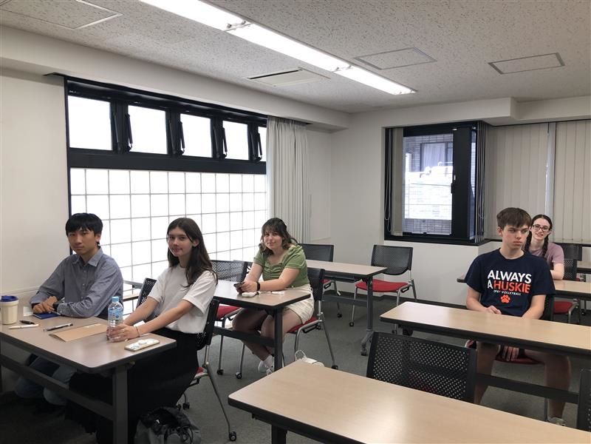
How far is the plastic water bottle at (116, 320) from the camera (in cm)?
238.3
